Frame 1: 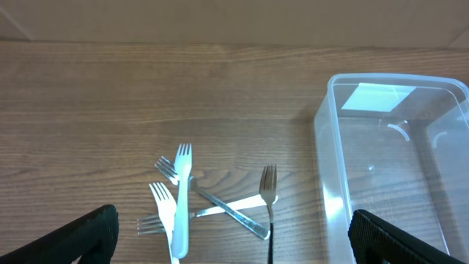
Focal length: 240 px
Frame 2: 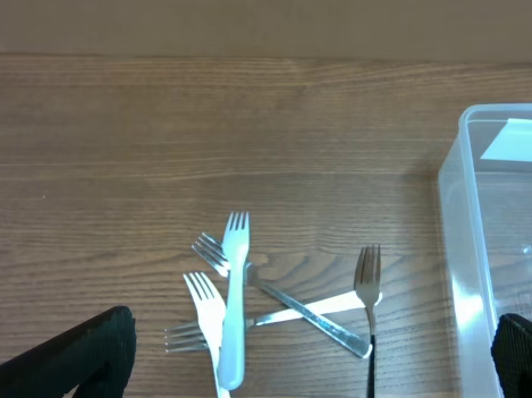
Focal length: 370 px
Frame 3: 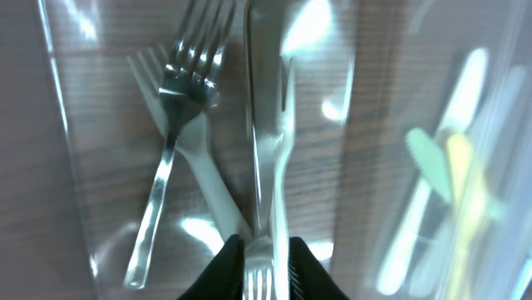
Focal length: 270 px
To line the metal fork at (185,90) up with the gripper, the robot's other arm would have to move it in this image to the right.
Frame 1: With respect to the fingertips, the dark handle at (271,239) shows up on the right side of the frame.
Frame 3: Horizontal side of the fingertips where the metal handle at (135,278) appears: left
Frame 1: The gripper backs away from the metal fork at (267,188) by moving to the left.
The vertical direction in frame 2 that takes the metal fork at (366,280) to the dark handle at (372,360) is down.
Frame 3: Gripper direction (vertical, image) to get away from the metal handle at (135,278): up.
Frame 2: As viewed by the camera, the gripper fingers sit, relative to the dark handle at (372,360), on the left.
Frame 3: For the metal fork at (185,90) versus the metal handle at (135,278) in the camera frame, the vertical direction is up.
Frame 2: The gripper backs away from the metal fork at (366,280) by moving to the left.
